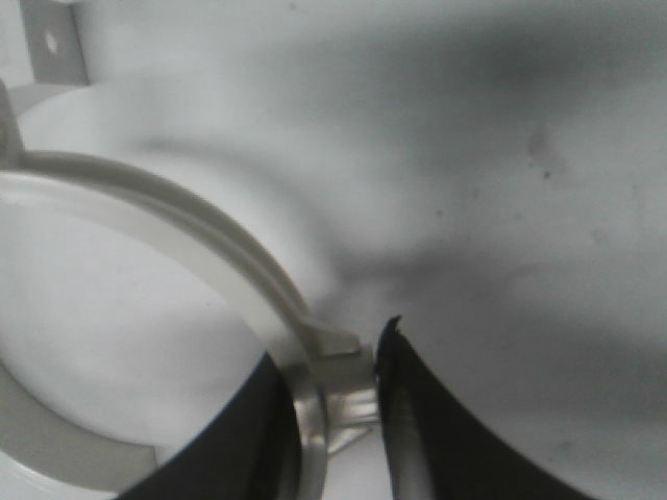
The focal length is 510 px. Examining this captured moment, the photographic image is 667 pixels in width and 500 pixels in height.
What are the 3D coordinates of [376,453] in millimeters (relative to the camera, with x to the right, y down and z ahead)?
(9, 40, 95)

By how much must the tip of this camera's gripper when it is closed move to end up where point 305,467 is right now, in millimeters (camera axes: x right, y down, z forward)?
(-7, 8, -26)

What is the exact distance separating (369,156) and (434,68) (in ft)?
0.090

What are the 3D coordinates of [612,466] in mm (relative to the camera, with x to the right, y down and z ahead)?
(80, 65, 146)

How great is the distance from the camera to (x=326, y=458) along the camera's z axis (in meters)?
0.109

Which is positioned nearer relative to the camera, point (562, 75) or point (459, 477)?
point (459, 477)

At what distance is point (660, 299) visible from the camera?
0.135 meters

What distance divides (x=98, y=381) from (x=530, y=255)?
0.134 metres

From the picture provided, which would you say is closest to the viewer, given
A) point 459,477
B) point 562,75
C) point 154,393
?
point 459,477

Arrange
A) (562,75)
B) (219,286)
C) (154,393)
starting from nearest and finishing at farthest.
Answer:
1. (219,286)
2. (562,75)
3. (154,393)

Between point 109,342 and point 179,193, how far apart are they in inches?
2.89

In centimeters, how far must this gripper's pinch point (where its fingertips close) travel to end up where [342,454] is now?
5.3

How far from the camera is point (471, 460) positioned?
6.9 cm

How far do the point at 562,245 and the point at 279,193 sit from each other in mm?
77

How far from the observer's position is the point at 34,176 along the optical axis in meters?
0.093

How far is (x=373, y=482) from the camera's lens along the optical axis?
158 millimetres

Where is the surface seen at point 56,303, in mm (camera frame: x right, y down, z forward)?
(-85, 20, 160)

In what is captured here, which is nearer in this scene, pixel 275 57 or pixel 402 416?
pixel 402 416

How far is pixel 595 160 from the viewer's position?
0.426ft

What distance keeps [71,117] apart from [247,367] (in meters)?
0.088

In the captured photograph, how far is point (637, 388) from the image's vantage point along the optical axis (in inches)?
5.53

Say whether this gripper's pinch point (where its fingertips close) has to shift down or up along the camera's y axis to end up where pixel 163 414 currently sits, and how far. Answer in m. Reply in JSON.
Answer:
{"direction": "down", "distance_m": 0.022}

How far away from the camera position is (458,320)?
144mm

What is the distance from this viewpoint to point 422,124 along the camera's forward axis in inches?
5.27

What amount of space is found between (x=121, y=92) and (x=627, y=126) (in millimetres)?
132

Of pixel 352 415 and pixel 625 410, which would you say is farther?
pixel 625 410

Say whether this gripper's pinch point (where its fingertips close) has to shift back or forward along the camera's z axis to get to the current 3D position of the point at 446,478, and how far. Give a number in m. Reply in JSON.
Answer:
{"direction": "back", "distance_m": 0.052}
